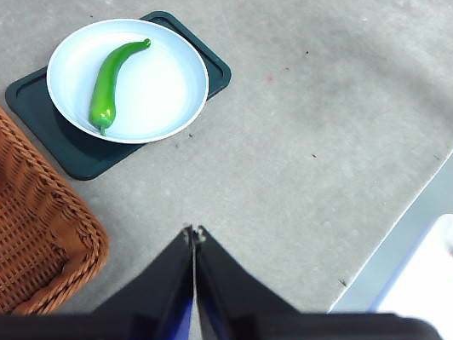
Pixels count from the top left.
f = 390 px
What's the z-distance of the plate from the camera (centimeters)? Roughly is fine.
53 cm
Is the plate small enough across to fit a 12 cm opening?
no
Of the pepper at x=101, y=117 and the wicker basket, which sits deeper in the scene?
the pepper
